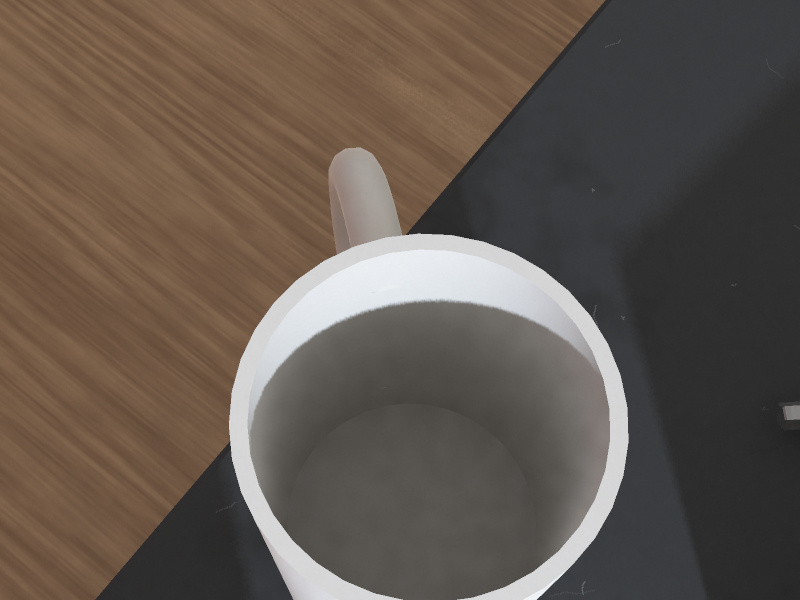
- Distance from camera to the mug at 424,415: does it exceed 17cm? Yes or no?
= Yes.
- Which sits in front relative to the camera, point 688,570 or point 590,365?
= point 590,365
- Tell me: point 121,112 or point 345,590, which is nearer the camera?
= point 345,590
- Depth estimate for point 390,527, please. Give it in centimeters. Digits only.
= 28.9
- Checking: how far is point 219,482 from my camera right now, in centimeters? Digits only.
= 29.6
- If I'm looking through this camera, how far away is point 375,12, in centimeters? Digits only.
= 105.9
